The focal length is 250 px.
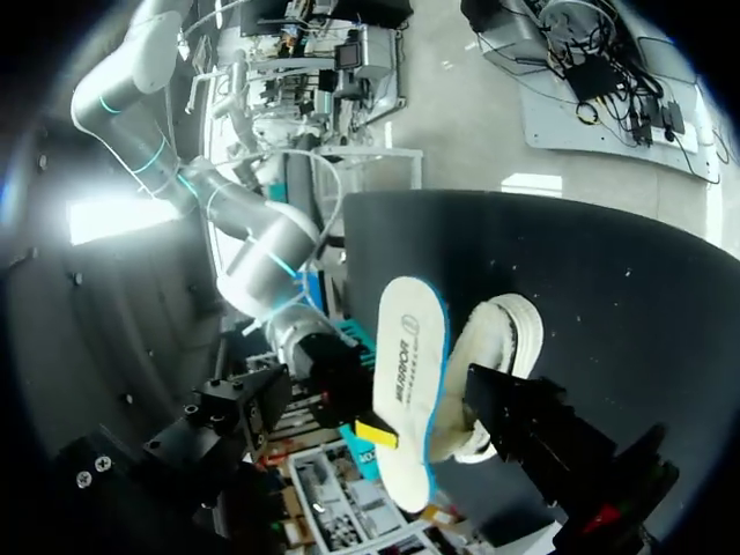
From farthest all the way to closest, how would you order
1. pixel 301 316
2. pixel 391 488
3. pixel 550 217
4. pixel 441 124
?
pixel 441 124 > pixel 301 316 > pixel 391 488 > pixel 550 217

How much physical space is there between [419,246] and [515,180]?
789mm

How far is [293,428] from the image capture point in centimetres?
248.7

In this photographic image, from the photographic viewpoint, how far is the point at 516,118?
2.388 feet

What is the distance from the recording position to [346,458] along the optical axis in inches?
87.70

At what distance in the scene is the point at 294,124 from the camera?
3380 mm

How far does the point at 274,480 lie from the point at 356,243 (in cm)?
264.6

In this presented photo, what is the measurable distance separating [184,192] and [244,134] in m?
0.915

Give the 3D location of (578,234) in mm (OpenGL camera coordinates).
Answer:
(171, 43, -153)

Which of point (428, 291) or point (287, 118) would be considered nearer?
point (428, 291)

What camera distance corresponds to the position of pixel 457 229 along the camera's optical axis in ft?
0.975

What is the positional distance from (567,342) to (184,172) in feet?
2.268

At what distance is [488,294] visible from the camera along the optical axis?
270 mm

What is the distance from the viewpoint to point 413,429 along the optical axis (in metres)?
0.153

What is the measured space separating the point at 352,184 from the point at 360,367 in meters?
2.426

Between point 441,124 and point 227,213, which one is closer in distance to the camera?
point 227,213

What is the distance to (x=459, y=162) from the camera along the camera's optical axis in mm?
1118

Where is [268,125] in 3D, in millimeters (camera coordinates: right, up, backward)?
(-1914, 2806, -3331)

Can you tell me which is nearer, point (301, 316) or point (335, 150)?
point (301, 316)

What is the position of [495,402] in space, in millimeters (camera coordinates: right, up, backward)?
(43, -43, -74)

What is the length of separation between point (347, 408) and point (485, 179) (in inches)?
44.23

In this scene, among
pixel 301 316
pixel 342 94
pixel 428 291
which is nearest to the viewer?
pixel 428 291

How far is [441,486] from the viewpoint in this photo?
449mm
